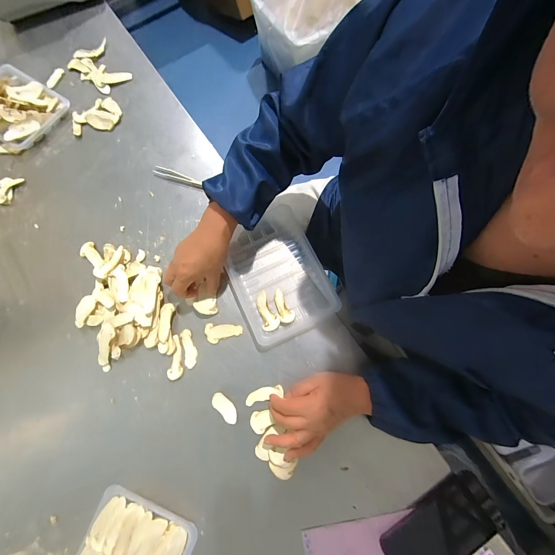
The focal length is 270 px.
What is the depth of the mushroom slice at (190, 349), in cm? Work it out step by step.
Opposite edges: (186, 328), (192, 368)
Real size ≈ 6.7 cm
Apparent size = √((192 - 186)² + (368 - 328)²) = 40 px
Depth = focal length × real size / apparent size = 270 × 6.7 / 40 = 45.2 cm
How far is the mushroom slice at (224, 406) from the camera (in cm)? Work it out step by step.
Opposite edges: (213, 394), (236, 421)
Real size ≈ 5.5 cm
Apparent size = √((236 - 213)² + (421 - 394)²) = 35 px
Depth = focal length × real size / apparent size = 270 × 5.5 / 35 = 42.4 cm
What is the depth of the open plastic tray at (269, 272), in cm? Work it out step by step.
Opposite edges: (240, 226), (298, 335)
Real size ≈ 21.4 cm
Apparent size = √((298 - 240)² + (335 - 226)²) = 123 px
Depth = focal length × real size / apparent size = 270 × 21.4 / 123 = 47.0 cm
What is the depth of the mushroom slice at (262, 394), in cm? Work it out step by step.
Opposite edges: (245, 400), (283, 389)
Real size ≈ 6.2 cm
Apparent size = √((283 - 245)² + (400 - 389)²) = 40 px
Depth = focal length × real size / apparent size = 270 × 6.2 / 40 = 41.9 cm
